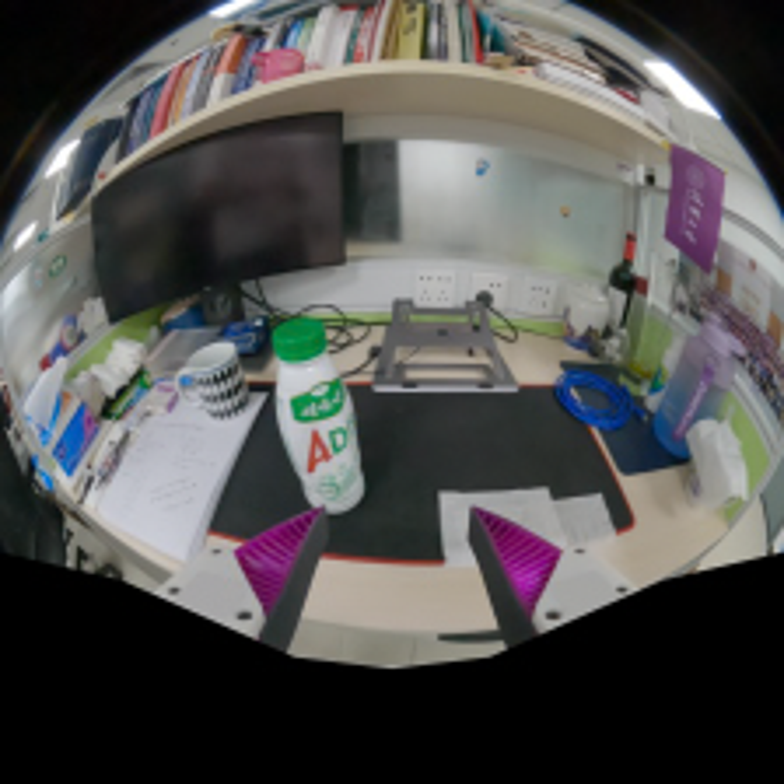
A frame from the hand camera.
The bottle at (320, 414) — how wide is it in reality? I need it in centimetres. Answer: 6.0 centimetres.
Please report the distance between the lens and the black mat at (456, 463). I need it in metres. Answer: 0.361 metres.
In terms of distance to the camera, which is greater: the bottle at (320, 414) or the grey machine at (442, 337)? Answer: The grey machine.
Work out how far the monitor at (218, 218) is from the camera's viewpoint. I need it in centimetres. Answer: 42.2 centimetres.
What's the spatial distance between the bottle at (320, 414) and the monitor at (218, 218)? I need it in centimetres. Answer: 46.7 centimetres.
